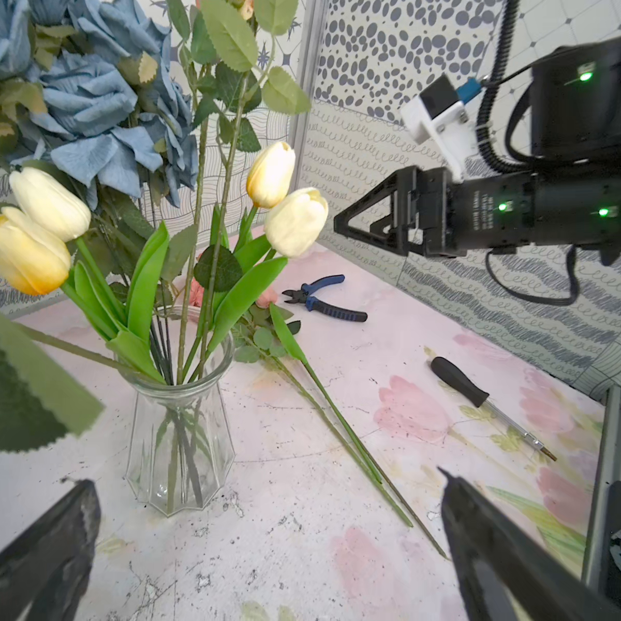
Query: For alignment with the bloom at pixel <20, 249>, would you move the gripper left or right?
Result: Left.
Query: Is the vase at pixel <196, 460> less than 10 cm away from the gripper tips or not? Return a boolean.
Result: False
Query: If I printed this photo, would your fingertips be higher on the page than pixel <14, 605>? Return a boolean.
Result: True.
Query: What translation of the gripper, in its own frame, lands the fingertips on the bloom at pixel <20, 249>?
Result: 12.2 cm left; 3.3 cm up; 10.0 cm forward.
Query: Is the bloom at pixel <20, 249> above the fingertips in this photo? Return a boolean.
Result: True.
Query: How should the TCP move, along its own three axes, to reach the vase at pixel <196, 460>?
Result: 6.6 cm left; 17.1 cm down; 15.6 cm forward.
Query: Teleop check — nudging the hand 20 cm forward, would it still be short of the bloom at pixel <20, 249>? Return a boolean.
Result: False
